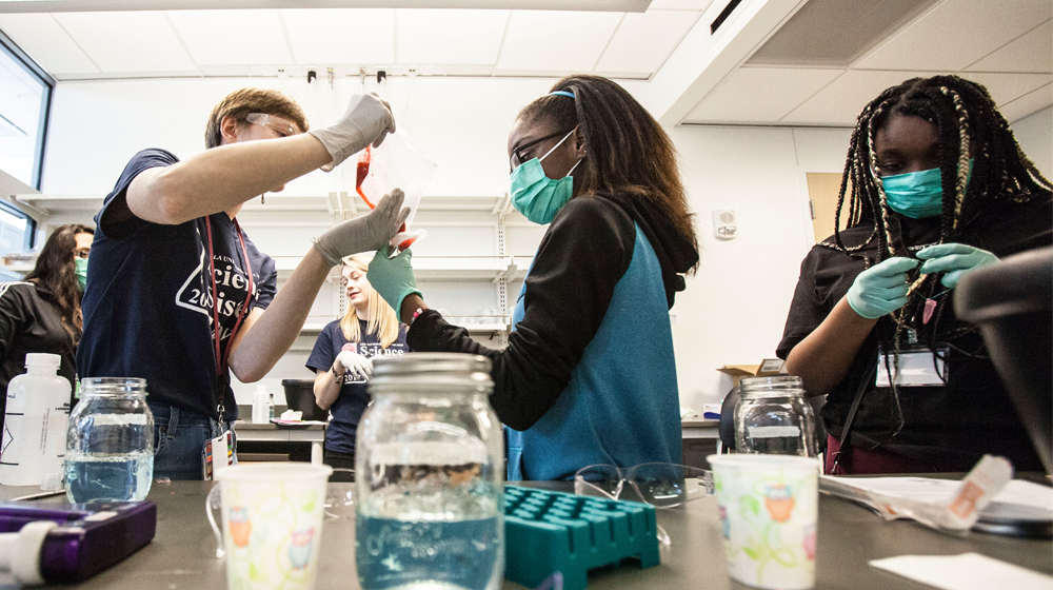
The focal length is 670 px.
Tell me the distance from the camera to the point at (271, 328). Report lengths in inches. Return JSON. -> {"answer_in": 50.8}
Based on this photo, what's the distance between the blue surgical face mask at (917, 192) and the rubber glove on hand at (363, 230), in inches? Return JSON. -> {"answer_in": 37.6}
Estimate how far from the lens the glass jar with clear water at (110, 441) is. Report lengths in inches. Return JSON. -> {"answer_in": 32.8}
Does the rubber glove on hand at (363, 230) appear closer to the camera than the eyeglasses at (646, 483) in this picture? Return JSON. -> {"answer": false}
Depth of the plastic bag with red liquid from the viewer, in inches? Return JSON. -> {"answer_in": 49.9}
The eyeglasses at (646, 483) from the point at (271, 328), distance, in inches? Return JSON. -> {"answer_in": 31.2}
